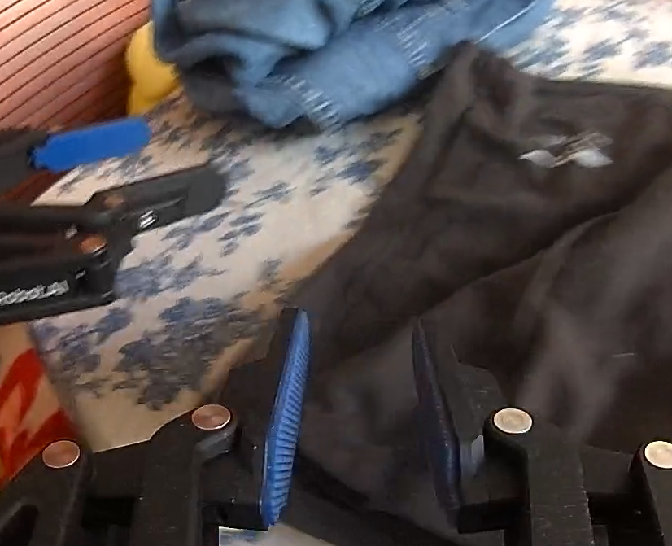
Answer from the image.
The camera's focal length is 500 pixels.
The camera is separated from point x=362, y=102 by 0.254 m.
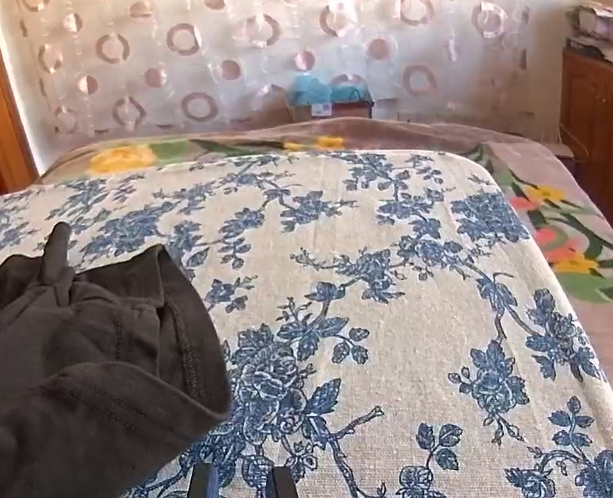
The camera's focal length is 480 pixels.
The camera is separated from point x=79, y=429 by 0.119 m.
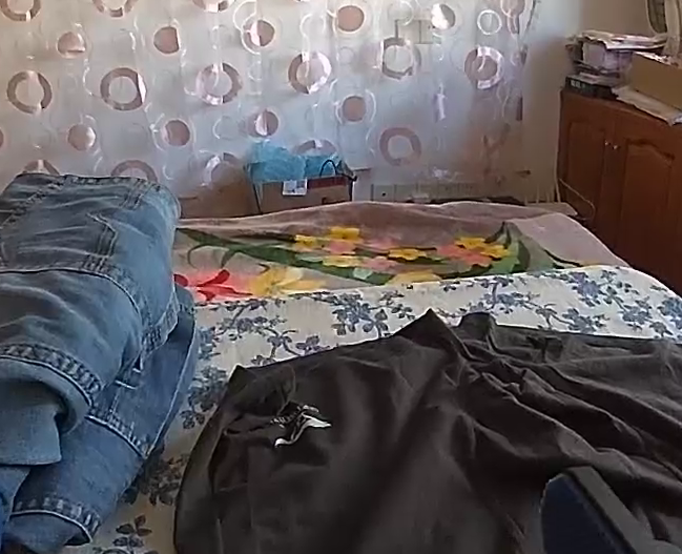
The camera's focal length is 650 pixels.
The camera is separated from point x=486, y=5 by 2.082 m.
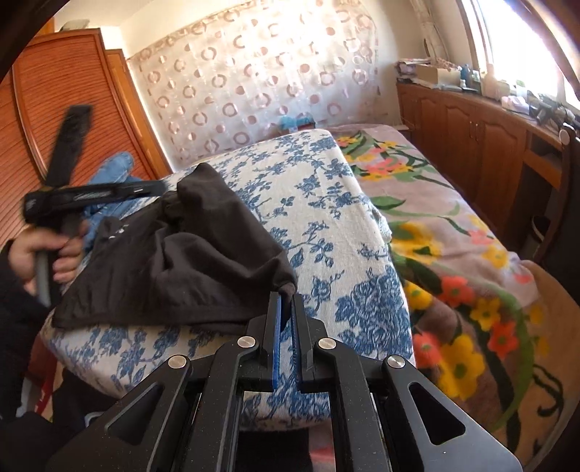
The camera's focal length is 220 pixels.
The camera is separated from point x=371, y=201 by 0.638 m.
